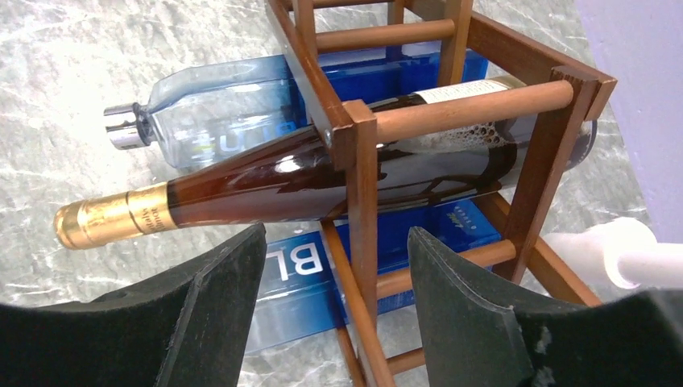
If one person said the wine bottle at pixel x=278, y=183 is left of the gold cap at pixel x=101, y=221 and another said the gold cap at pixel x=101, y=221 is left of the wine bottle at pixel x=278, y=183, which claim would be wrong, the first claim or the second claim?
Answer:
the first claim
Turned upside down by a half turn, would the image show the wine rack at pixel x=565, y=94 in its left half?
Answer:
yes
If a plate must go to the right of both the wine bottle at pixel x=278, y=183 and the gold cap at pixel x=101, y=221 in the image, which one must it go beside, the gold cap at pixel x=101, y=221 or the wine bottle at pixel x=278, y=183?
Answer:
the wine bottle
